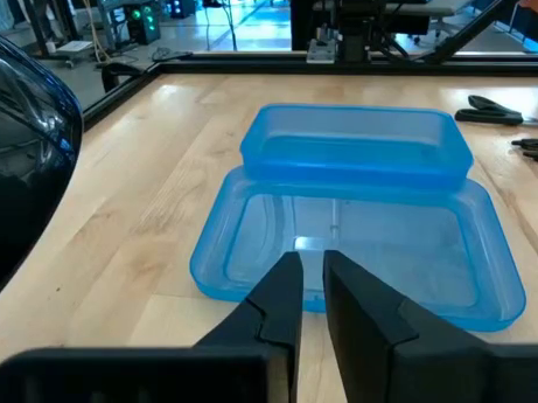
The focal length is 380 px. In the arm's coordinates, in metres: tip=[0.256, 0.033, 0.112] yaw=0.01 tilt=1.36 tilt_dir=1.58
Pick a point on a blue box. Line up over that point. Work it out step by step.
Blue box: pixel (351, 185)
Going straight down, the gripper lands: below the picture
Error right in the picture ≈ 0.059 m
Error up in the picture ≈ 0.214 m
Picture right, in the arm's axes = (cos(yaw), sin(yaw)) = (cos(0.01), sin(0.01)) = (1.000, 0.010)
Picture up, in the arm's axes = (-sin(yaw), cos(yaw)) = (-0.010, 1.000)
Move = error right × picture right + error up × picture up = 0.059 × (1.000, 0.010) + 0.214 × (-0.010, 1.000) = (0.057, 0.215) m
Goal = tip + move = (0.256, 0.033) + (0.057, 0.215) = (0.313, 0.248) m
Length of the move = √(0.057² + 0.215²) = 0.222 m
Lined up already (within 0.02 m)? 0.222 ≥ 0.02, so no
